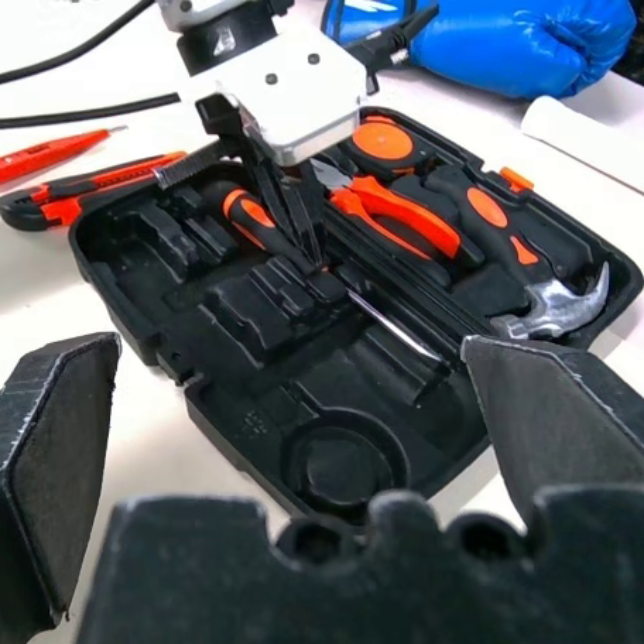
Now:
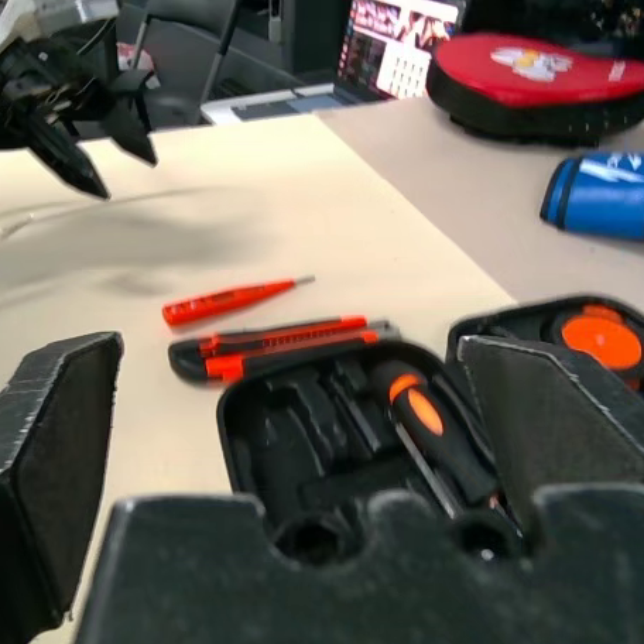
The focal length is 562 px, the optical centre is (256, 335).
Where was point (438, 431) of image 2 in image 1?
[271, 224]
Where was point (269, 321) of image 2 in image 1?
[93, 166]
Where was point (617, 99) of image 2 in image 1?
out of view
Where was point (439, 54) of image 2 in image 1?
out of view
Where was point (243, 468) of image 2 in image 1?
[108, 285]
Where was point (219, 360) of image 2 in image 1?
[54, 205]
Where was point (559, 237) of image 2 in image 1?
hidden
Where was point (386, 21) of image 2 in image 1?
out of view
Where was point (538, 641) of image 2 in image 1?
on the gripper
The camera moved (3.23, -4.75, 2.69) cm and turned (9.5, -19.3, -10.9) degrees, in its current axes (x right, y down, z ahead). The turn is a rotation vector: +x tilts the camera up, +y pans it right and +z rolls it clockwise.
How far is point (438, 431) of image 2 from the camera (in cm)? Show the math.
In image 1: (271, 224)
Lens distortion: small
With the camera's turn undone = (271, 224) rotated by (-9.5, 19.3, 10.9) degrees = (480, 338)
Parallax in y = 338 - 431 = -93 px
Pixels from centre = 338 - 335 = 3 px
Depth = (focal length * move down - pixels from centre * move ahead) / parallax = (562 * (-4.75) - 3 * 2.69) / (-93) = (-2669.5 - 8.07) / (-93) = -2677.57 / (-93) = 28.8 cm
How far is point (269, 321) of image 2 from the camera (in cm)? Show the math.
In image 1: (93, 166)
Lens distortion: small
With the camera's turn undone = (93, 166) rotated by (-9.5, 19.3, 10.9) degrees = (312, 259)
Parallax in y = 259 - 321 = -62 px
Pixels from centre = 259 - 335 = -76 px
Depth = (focal length * move down - pixels from centre * move ahead) / parallax = (562 * (-4.75) - (-76) * 2.69) / (-62) = (-2669.5 - (-204.44)) / (-62) = -2465.06 / (-62) = 39.8 cm
